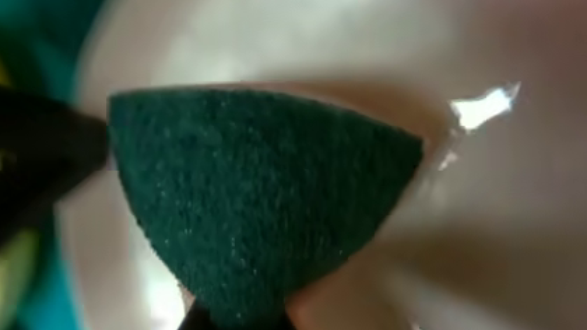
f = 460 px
If x were measured leftward from the right edge, which of the plate at pixel x=506, y=302 and the image centre would have the higher x, the object or the centre? Answer in JSON.
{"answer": "the centre"}
A vertical line starts at the photo's centre and slides sideways. To reach a side edge without ever crossing the plate at pixel x=506, y=302, which way should it slide, right or left? Answer in JSON.
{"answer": "left"}
